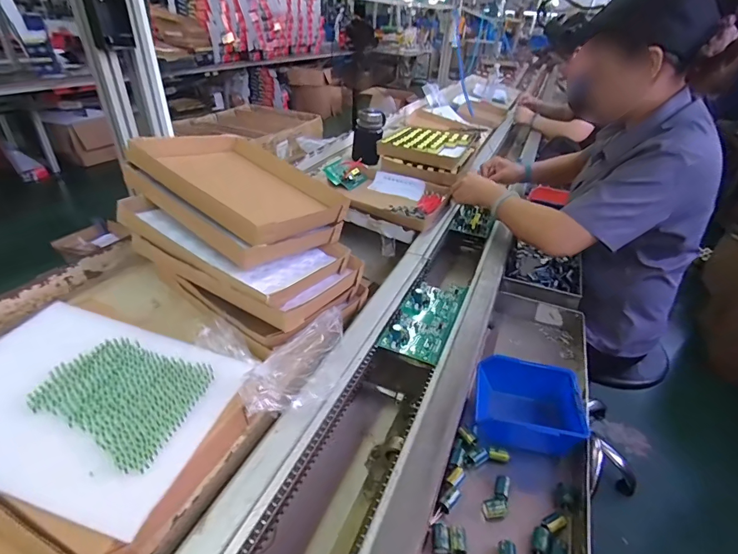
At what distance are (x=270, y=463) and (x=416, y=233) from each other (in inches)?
25.77

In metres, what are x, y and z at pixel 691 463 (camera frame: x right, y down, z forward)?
(1.120, 0.646, 1.388)

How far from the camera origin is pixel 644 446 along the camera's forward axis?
143.0 centimetres

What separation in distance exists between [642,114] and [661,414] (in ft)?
3.842

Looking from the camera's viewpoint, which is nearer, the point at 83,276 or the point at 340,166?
the point at 83,276

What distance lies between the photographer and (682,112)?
2.570 feet

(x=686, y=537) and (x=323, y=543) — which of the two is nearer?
(x=323, y=543)

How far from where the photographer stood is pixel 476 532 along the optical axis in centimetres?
44.8

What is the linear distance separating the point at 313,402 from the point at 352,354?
0.117 meters

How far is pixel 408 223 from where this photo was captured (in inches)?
38.07

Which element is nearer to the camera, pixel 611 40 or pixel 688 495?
pixel 611 40

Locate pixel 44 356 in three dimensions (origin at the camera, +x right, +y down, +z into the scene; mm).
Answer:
(-389, 95, 478)

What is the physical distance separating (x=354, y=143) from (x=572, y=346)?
36.01 inches

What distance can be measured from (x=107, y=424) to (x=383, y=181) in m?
0.942

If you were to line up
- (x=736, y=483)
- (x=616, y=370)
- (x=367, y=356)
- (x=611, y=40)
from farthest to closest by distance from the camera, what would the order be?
(x=736, y=483), (x=616, y=370), (x=611, y=40), (x=367, y=356)

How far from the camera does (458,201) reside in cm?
106.1

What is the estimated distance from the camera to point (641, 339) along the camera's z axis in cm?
92.1

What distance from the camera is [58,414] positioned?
1.400 feet

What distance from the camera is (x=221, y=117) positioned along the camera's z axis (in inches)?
78.07

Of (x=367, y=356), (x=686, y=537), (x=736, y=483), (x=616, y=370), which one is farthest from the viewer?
(x=736, y=483)

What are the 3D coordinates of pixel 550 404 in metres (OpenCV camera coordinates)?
(0.262, 0.183, 0.574)

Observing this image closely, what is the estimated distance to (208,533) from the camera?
0.373m

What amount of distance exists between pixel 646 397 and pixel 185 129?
214.4 centimetres
